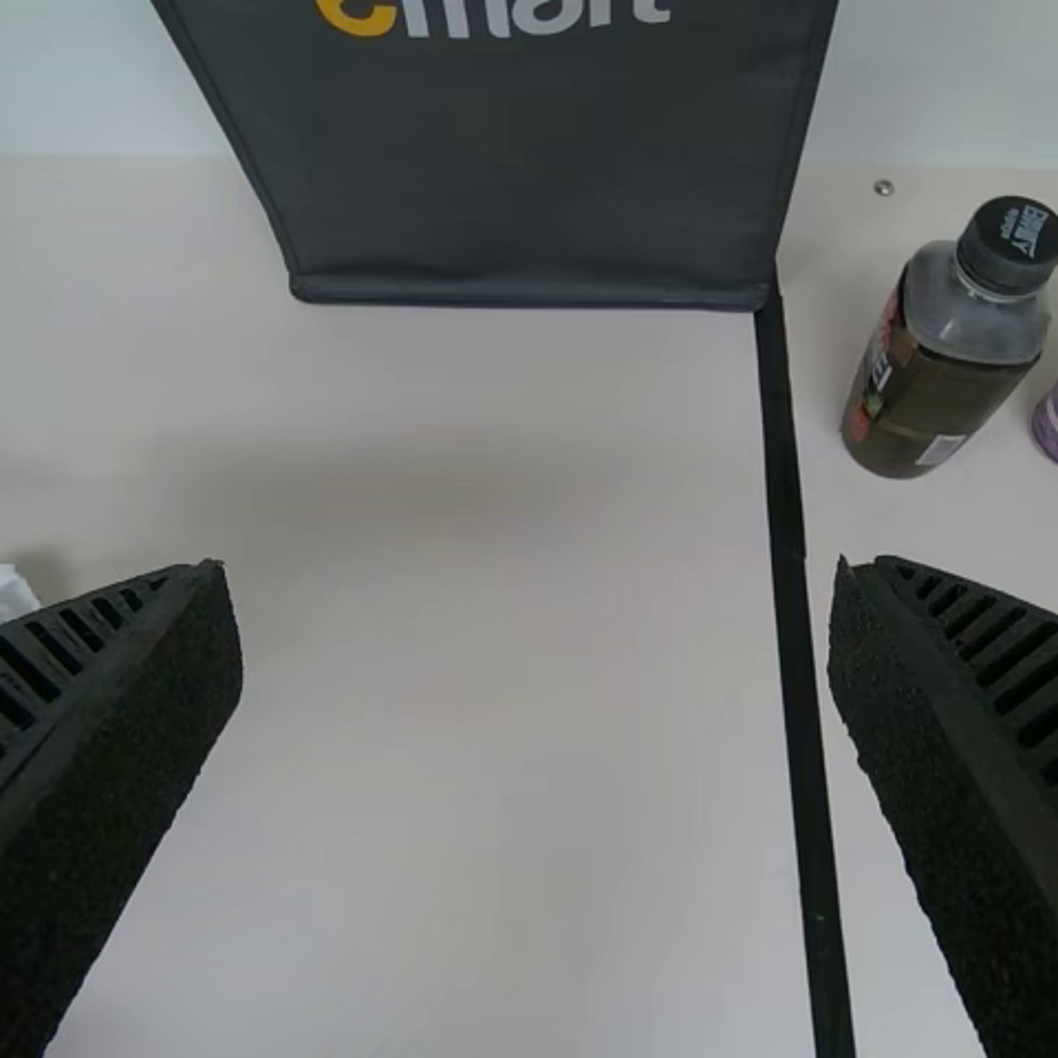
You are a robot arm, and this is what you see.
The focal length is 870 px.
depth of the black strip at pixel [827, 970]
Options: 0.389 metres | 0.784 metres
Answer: 0.389 metres
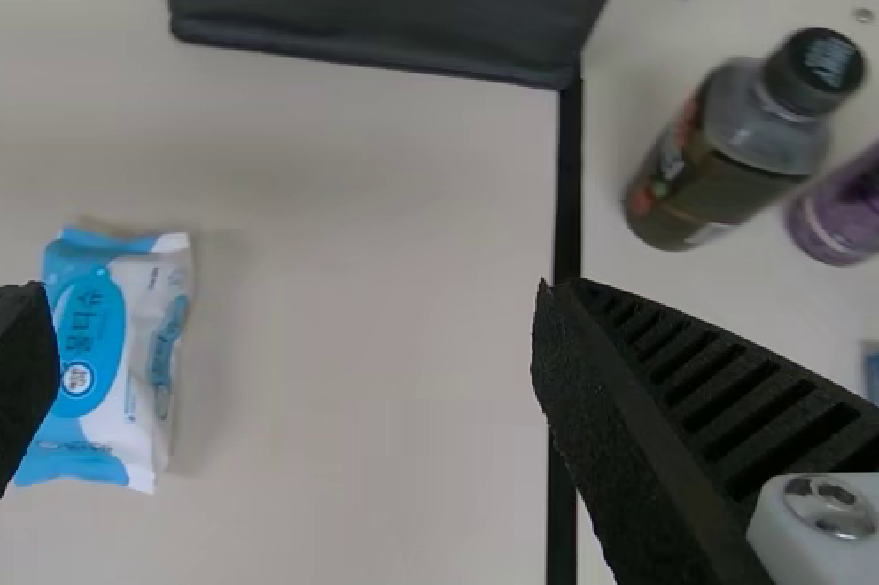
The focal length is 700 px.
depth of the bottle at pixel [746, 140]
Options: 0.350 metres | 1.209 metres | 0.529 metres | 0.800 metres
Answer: 0.350 metres
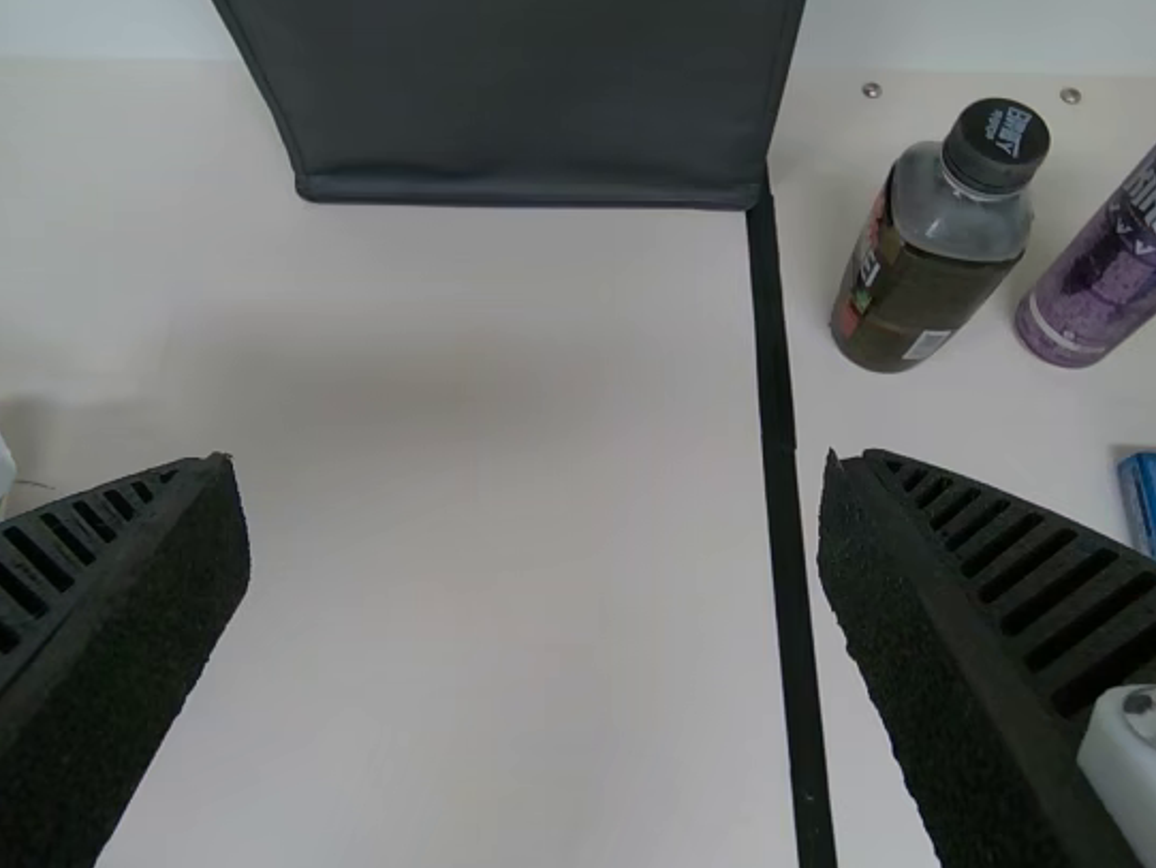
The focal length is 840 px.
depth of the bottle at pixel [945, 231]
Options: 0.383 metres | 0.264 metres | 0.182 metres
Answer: 0.383 metres
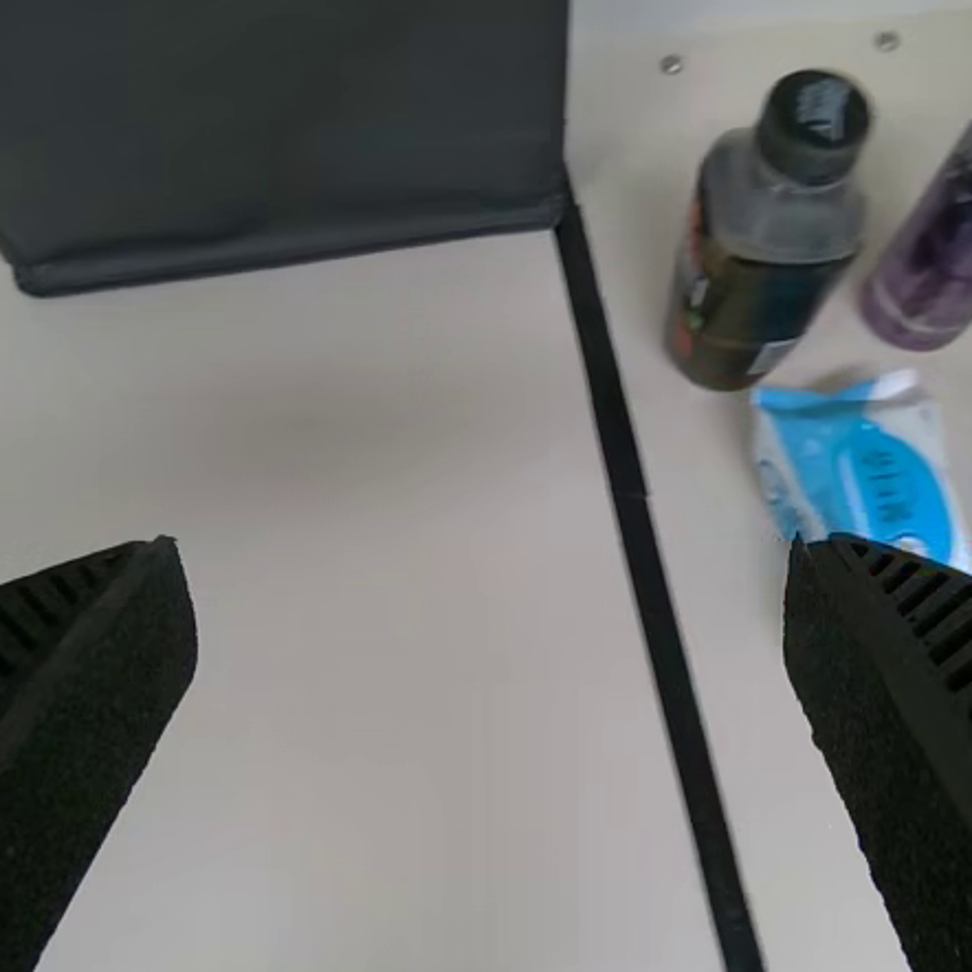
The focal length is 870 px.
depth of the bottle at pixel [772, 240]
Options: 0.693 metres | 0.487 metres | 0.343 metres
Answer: 0.343 metres
